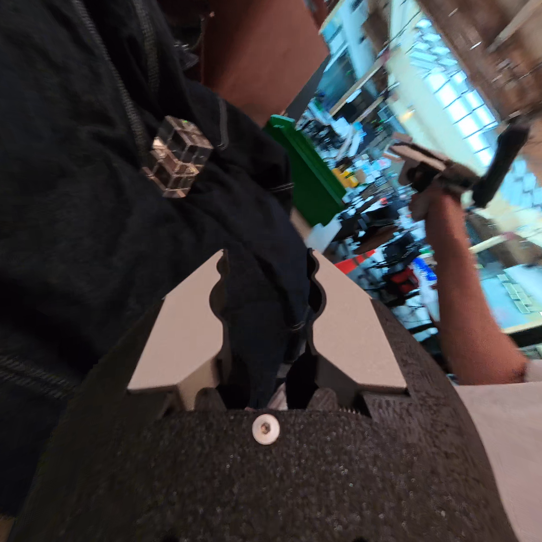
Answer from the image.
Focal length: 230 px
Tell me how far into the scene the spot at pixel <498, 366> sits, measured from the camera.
Approx. 32.6 centimetres.
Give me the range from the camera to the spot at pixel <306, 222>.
Approx. 63.0 centimetres.
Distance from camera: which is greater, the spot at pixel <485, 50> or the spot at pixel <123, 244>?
The spot at pixel <485, 50>.
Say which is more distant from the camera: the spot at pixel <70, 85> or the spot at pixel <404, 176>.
The spot at pixel <404, 176>.
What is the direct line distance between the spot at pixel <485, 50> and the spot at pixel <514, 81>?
Approx. 65.1 centimetres.
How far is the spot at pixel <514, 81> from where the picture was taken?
Approx. 353.0 centimetres.
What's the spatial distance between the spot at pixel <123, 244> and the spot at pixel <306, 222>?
Approx. 51.4 centimetres.
